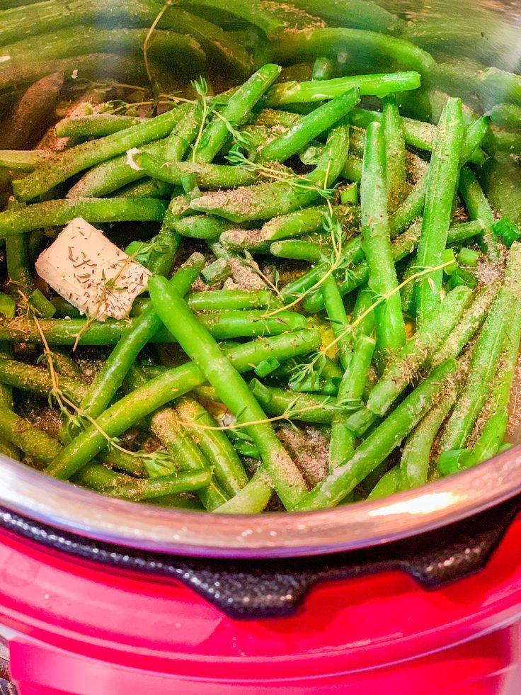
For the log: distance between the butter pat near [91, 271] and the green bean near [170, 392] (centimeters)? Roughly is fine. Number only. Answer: 6
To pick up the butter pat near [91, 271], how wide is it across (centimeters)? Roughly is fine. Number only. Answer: 3
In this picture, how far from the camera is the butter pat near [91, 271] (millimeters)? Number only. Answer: 297
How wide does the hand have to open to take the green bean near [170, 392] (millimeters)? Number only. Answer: 9
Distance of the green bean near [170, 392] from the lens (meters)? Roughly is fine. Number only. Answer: 0.27
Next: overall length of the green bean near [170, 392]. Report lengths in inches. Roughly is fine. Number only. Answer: 4
